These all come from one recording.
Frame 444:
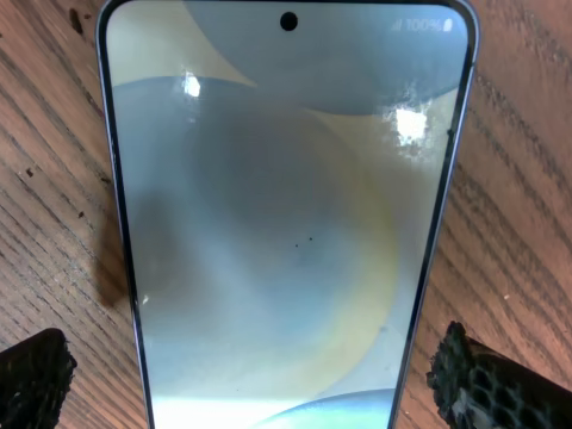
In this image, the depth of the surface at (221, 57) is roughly 7.5 centimetres.
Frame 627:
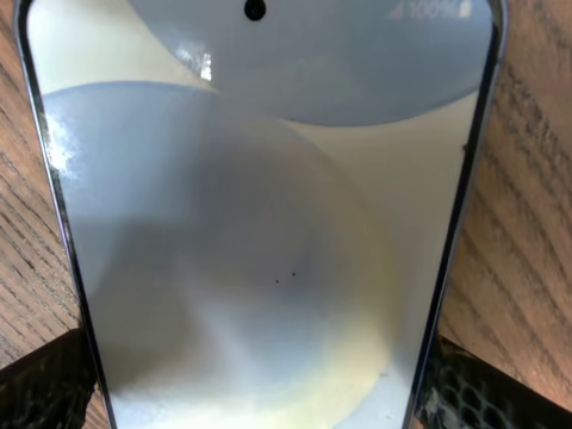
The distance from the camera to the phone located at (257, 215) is 7.2 centimetres.
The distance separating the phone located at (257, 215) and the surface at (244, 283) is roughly 1.5 centimetres.
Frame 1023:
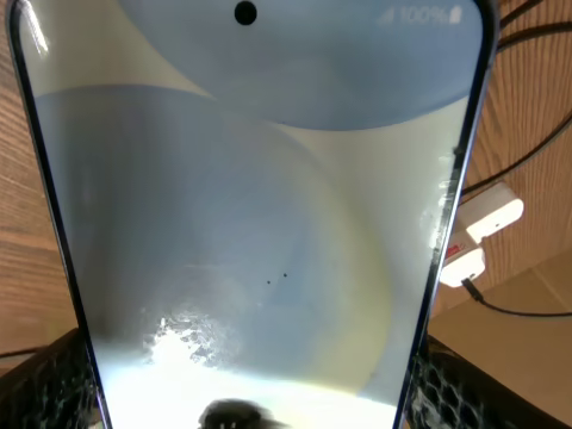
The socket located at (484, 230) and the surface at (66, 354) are 41.0 centimetres apart.
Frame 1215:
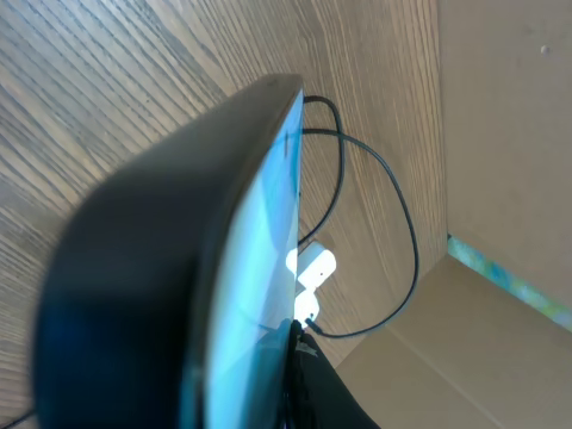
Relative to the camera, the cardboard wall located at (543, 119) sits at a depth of 46.2 centimetres.
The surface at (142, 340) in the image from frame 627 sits 8.2 centimetres from the camera.
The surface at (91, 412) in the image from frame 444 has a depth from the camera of 12.1 centimetres.
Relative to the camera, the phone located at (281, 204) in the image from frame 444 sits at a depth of 8.8 centimetres.
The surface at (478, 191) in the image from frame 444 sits 10.3 centimetres from the camera.
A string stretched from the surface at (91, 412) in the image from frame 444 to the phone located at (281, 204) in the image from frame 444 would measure 9.8 centimetres.
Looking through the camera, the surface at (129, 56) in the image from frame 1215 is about 26.0 centimetres away.
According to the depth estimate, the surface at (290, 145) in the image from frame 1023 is 6.8 centimetres from the camera.
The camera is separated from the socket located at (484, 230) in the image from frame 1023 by 40.4 centimetres.
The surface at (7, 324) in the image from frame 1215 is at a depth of 30.1 centimetres.
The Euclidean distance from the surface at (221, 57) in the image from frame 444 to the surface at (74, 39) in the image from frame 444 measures 3.4 centimetres.
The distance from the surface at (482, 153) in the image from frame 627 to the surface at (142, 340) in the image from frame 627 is 8.0 centimetres.
